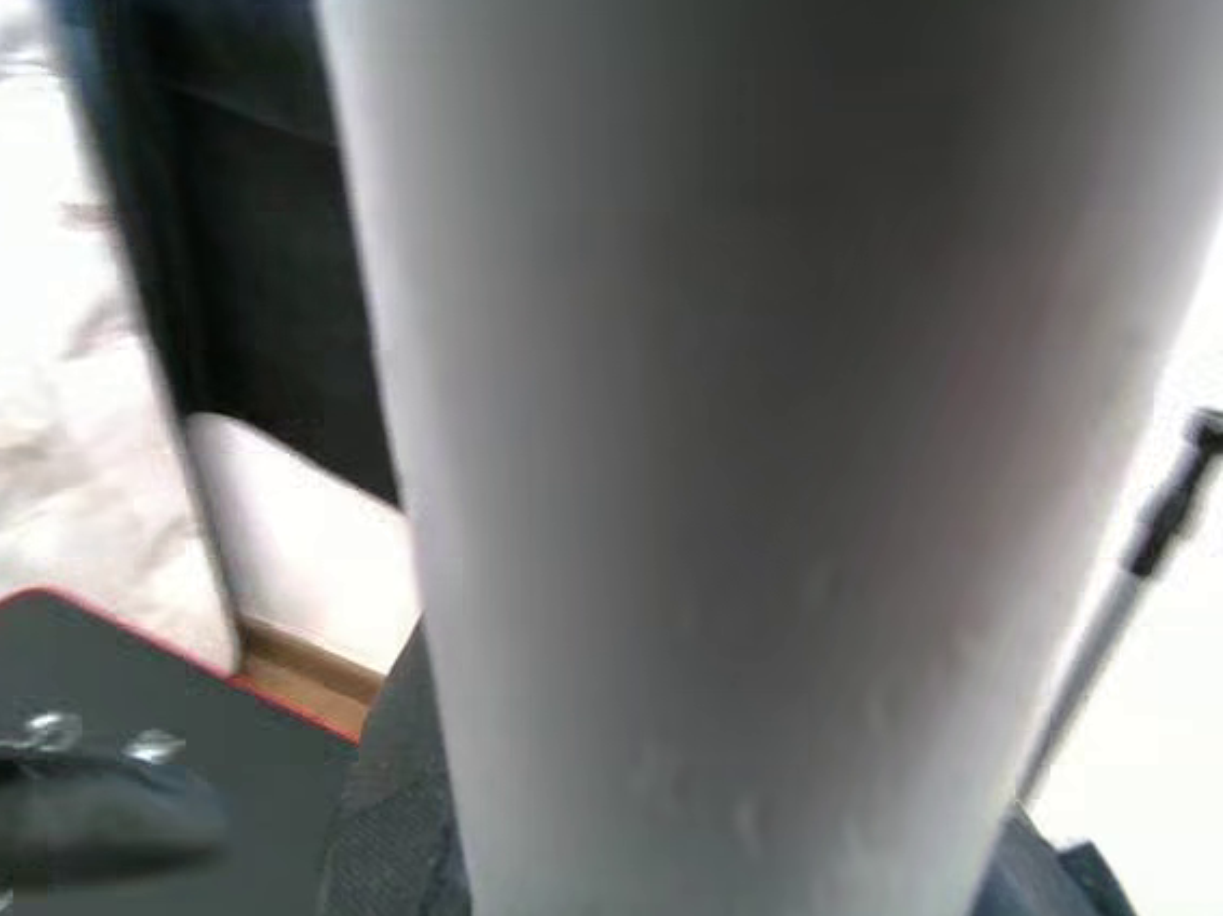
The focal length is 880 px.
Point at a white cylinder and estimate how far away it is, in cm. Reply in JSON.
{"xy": [707, 433], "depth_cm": 6.6}
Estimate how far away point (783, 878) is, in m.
0.076
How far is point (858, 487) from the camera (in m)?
0.067
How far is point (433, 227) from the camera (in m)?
0.067
